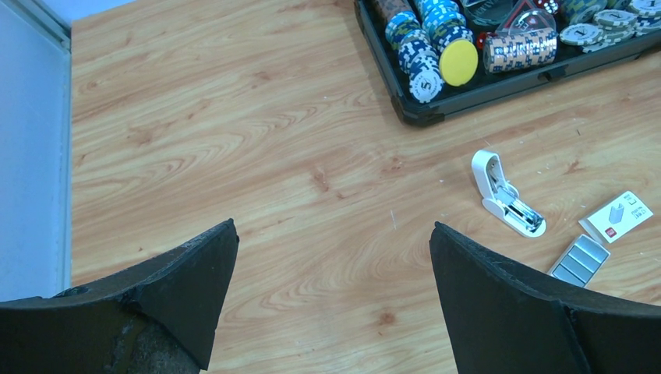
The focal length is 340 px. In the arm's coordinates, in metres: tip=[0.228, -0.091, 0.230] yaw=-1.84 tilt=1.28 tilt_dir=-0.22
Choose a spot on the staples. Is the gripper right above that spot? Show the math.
Staples: pixel (581, 259)
Spot straight below the gripper: (365, 285)
Offset right in the picture ≈ 0.210 m
Offset up in the picture ≈ 0.021 m
Picture right, in the arm's axes = (cos(yaw), sin(yaw)) = (cos(-1.84), sin(-1.84)) = (-0.266, -0.964)
Picture up, in the arm's axes = (-sin(yaw), cos(yaw)) = (0.964, -0.266)
Move = offset right × picture right + offset up × picture up = 0.210 × (-0.266, -0.964) + 0.021 × (0.964, -0.266) = (-0.036, -0.208) m
Target = tip + move = (0.228, -0.091) + (-0.036, -0.208) = (0.192, -0.299) m
Length of the move = √((-0.036)² + (-0.208)²) = 0.211 m
Lined up (within 0.02 m)? 0.211 ≥ 0.02, so no
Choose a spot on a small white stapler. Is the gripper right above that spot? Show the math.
Small white stapler: pixel (507, 195)
Spot straight below the gripper: (365, 285)
Offset right in the picture ≈ 0.150 m
Offset up in the picture ≈ 0.087 m
Picture right, in the arm's axes = (cos(yaw), sin(yaw)) = (cos(-1.84), sin(-1.84)) = (-0.266, -0.964)
Picture up, in the arm's axes = (-sin(yaw), cos(yaw)) = (0.964, -0.266)
Move = offset right × picture right + offset up × picture up = 0.150 × (-0.266, -0.964) + 0.087 × (0.964, -0.266) = (0.044, -0.168) m
Target = tip + move = (0.228, -0.091) + (0.044, -0.168) = (0.272, -0.259) m
Length of the move = √(0.044² + (-0.168)²) = 0.174 m
Lined up (within 0.02 m)? 0.174 ≥ 0.02, so no
